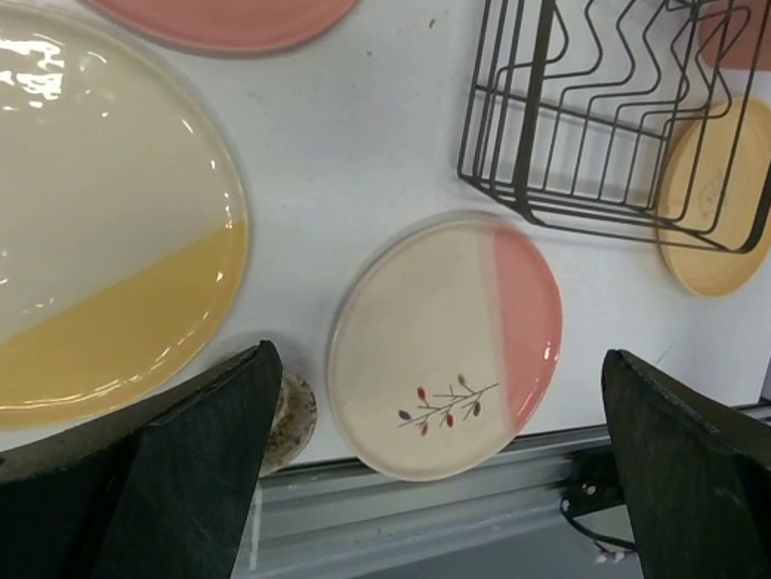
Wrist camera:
Looking at the plate at (450,326), how wide is it? Use m. A rough figure will do. Answer in JSON. Answer: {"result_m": 0.21}
What is the Euclidean distance between the plate at (450,326) and the dish rack at (591,79)? Use m. A rough figure will do. Answer in JSON. Answer: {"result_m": 0.23}
